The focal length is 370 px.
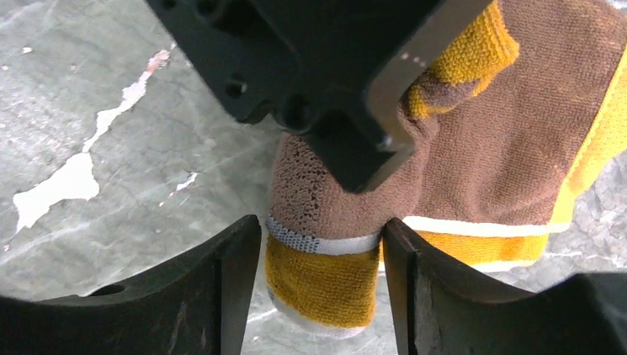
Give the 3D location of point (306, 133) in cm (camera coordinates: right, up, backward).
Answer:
(-0.1, 0.6, -4.7)

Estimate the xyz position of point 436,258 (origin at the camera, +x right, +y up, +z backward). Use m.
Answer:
(0.032, -0.021, -0.094)

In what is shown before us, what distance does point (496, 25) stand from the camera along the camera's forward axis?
10.3 centimetres

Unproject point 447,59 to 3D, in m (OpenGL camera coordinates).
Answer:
(0.042, 0.037, -0.111)

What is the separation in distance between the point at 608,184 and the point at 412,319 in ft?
0.667

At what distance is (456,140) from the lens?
6.06 inches

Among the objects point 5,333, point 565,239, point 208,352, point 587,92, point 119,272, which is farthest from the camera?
point 565,239

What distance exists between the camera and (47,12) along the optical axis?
0.413 ft

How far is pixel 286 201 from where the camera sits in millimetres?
130

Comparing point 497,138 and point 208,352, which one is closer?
point 208,352

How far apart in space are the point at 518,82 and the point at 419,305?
4.36 inches

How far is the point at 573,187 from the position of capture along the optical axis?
0.156 m

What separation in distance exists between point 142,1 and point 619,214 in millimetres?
291

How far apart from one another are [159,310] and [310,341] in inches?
5.74

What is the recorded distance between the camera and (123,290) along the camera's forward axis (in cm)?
7.6

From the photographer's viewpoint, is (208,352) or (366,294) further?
(366,294)

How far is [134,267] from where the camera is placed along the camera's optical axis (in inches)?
6.29

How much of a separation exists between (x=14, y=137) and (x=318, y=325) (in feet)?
0.423

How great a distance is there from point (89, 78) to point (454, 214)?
0.518 feet

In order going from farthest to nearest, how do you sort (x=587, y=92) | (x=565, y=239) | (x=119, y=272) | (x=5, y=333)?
(x=565, y=239)
(x=119, y=272)
(x=587, y=92)
(x=5, y=333)

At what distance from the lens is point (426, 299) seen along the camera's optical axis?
78 millimetres

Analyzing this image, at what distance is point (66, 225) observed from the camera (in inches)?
5.83

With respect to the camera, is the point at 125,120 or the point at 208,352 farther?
the point at 125,120
